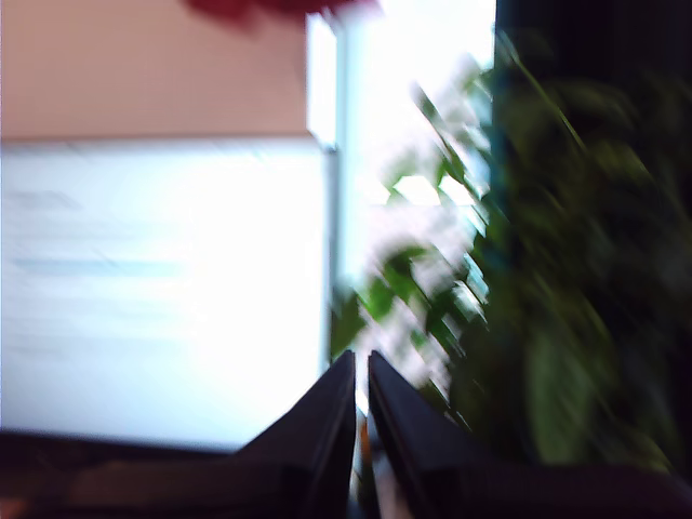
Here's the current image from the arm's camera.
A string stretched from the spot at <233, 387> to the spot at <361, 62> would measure 356 millimetres.
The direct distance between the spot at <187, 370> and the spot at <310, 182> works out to 225 millimetres.
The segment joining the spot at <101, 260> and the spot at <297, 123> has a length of 243 millimetres.
